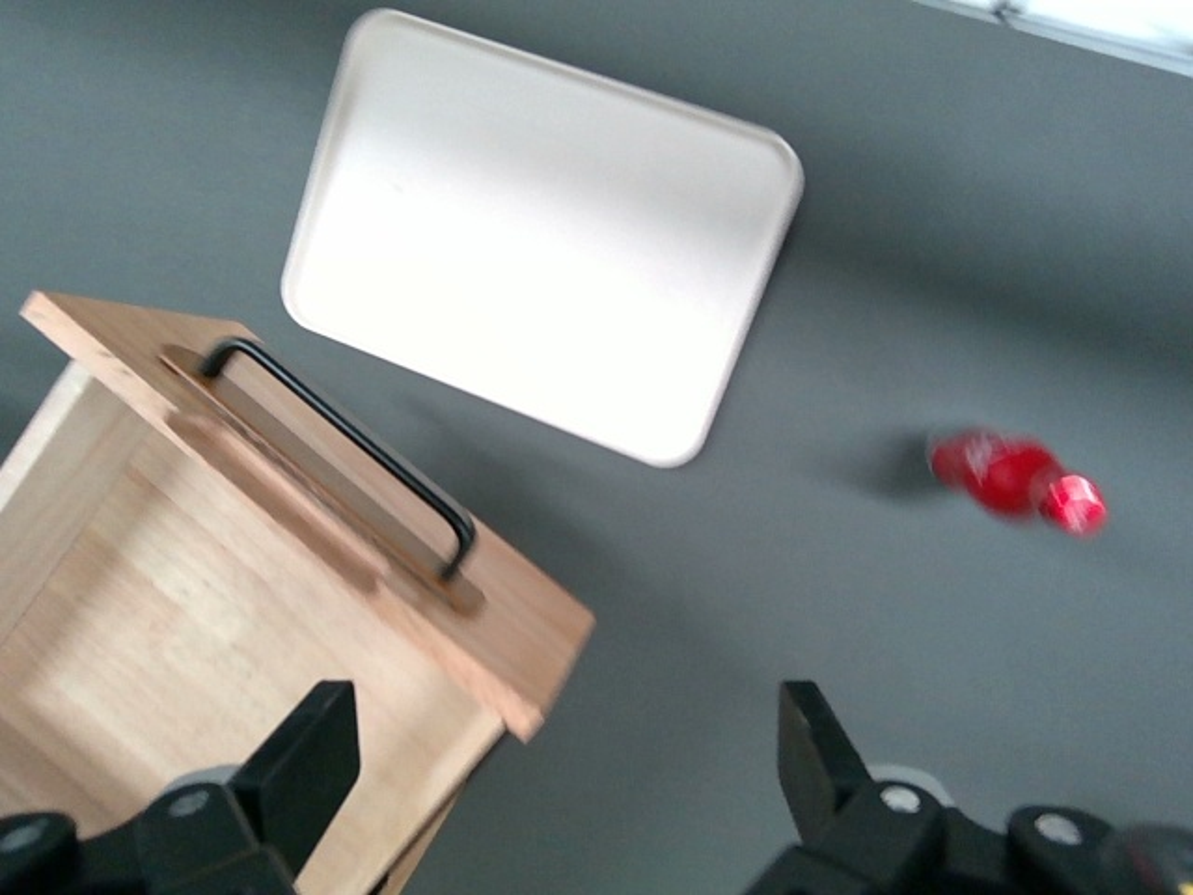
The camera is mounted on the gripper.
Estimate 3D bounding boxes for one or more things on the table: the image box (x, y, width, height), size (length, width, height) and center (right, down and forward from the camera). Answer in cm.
1. red bottle: [928, 429, 179, 108]; [4.7, 4.0, 19.2]; [26.2, 1.7, 46.9] cm

